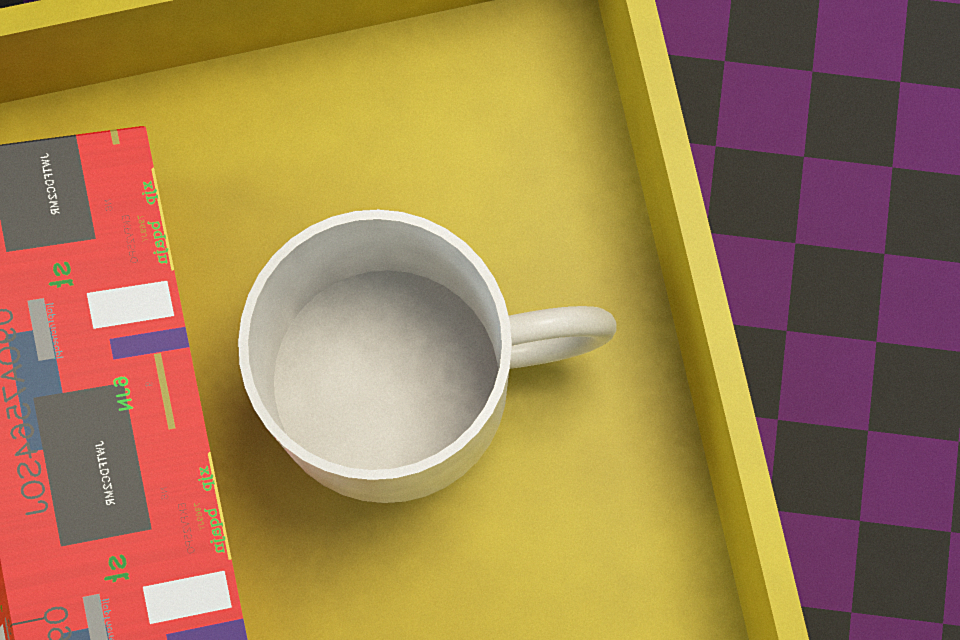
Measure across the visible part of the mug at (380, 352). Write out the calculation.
True size ≈ 8.6 cm
Endpoints: (281, 444), (481, 260)
Size in the image = √((481 − 281)² + (444 − 260)²) = 272 px
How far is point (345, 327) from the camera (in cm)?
75.7
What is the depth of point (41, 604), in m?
0.66
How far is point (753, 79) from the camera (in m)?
0.78
